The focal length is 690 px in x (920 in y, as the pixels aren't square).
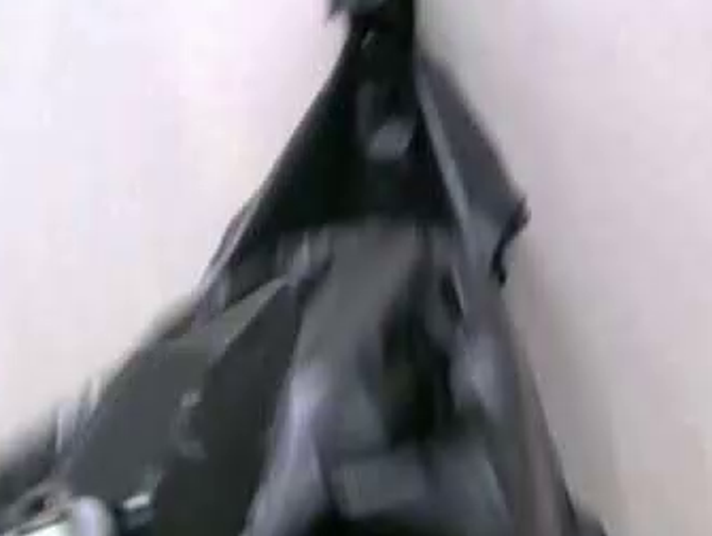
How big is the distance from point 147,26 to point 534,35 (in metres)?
0.311

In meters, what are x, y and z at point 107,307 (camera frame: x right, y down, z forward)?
(-0.206, 0.026, 0.627)

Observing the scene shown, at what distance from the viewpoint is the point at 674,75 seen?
13.88 inches

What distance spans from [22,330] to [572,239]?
0.530 metres

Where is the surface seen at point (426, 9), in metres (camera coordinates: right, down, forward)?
(0.045, -0.120, 0.433)

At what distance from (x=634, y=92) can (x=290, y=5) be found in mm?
239

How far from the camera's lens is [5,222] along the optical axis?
69.0cm

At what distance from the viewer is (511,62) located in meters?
0.404

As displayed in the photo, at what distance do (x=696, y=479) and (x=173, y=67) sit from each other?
43.0 cm

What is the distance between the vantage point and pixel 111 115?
1.959 feet

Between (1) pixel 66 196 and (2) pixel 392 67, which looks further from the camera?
(1) pixel 66 196

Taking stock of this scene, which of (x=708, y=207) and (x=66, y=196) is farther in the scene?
(x=66, y=196)

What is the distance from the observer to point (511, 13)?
40.1 centimetres

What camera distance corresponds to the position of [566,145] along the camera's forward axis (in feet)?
1.282

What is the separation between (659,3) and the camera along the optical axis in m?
0.353

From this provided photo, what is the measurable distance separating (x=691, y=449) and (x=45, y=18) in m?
0.563

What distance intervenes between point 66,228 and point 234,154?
198 mm

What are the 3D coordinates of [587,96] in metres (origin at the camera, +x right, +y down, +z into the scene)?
(0.132, -0.073, 0.381)

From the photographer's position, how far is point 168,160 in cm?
56.8

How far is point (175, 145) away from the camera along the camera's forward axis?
0.563 metres
